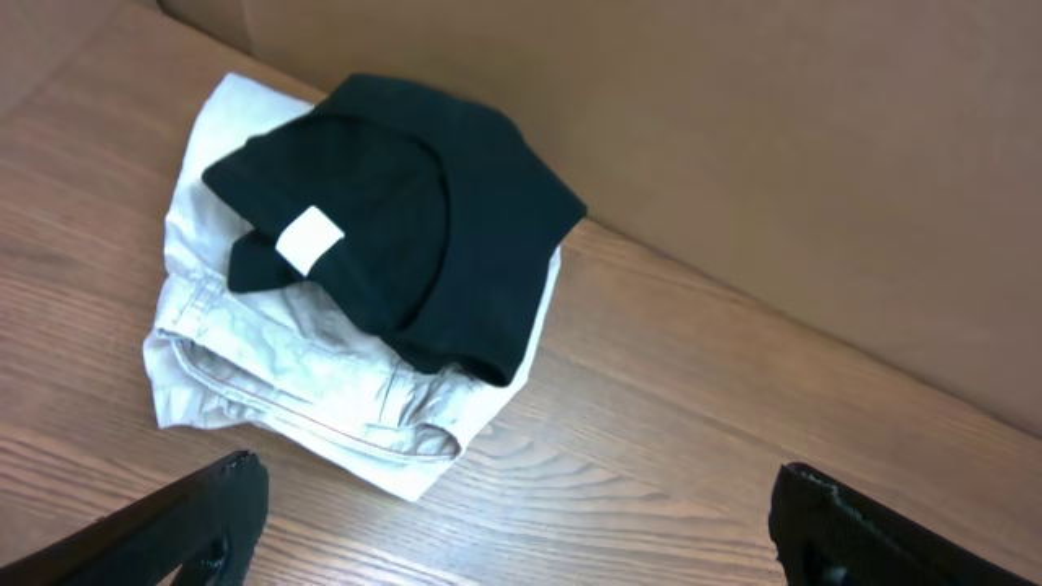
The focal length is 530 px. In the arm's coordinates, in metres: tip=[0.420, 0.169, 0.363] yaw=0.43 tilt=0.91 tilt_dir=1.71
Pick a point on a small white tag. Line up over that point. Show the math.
Small white tag: at (311, 238)
Where the gripper would land: (356, 508)
Error right in the picture ≈ -0.056 m
Error up in the picture ≈ 0.146 m
Picture right, in the arm's axes = (cos(yaw), sin(yaw)) = (cos(0.43), sin(0.43)) = (0.909, 0.417)
Picture up, in the arm's axes = (-sin(yaw), cos(yaw)) = (-0.417, 0.909)
Move = error right · picture right + error up · picture up = -0.056 · (0.909, 0.417) + 0.146 · (-0.417, 0.909) = (-0.112, 0.109) m
Goal = tip + move = (0.420, 0.169) + (-0.112, 0.109) = (0.308, 0.278) m
Distance to move = √((-0.112)² + 0.109²) = 0.156 m
Lined up before moving (within 0.02 m)? 0.156 ≥ 0.02, so no
